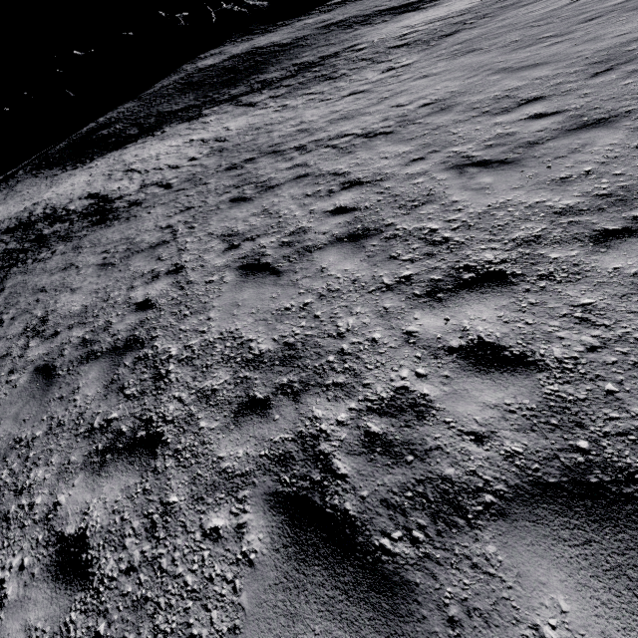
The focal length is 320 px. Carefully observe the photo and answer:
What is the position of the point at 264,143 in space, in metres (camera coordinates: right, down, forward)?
(-2.27, -7.34, 13.31)

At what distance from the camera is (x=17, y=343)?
704 centimetres

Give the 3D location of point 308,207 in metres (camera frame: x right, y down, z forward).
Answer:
(-0.22, -2.31, 6.62)

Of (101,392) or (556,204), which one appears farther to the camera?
(101,392)

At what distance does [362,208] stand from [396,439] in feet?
14.2

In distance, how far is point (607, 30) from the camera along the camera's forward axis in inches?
327

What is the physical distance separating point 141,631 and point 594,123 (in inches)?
324

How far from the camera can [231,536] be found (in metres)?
2.49

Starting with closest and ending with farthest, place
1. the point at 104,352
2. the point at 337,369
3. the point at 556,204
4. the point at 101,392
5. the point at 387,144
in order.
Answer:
the point at 337,369 → the point at 556,204 → the point at 101,392 → the point at 104,352 → the point at 387,144

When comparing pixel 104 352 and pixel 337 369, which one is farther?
pixel 104 352

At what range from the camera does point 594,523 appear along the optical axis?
1.83 m

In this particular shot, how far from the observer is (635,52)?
6.59 metres

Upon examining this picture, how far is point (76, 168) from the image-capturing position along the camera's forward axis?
26969 mm

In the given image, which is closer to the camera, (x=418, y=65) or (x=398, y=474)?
(x=398, y=474)

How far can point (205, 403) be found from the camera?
3621 mm

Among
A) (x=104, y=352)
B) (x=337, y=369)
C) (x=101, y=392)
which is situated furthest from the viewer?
(x=104, y=352)

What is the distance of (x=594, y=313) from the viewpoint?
107 inches

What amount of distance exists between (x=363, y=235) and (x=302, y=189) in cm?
324

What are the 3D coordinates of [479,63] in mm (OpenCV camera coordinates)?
(5303, -8423, 10508)

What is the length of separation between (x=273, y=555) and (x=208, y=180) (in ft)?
40.0

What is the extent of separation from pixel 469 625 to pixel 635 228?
382 centimetres

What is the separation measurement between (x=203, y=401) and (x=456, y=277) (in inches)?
126

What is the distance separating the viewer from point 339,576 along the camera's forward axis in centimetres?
208
